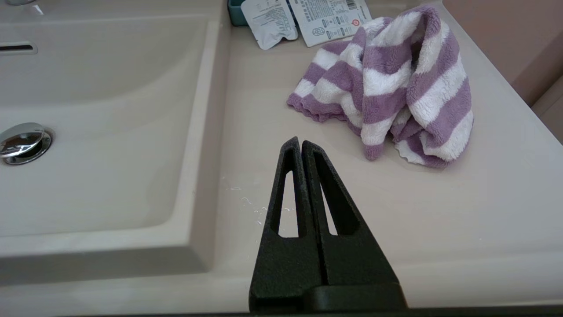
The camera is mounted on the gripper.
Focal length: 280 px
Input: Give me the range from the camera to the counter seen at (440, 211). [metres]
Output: 0.265 m
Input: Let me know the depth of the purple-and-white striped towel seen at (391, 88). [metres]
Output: 0.265 m
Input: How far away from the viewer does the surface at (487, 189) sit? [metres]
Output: 0.276 m
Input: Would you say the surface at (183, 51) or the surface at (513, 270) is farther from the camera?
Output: The surface at (183, 51)
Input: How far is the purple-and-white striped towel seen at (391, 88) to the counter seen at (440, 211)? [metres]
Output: 0.125 m
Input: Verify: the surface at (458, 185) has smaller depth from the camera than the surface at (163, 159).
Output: Yep
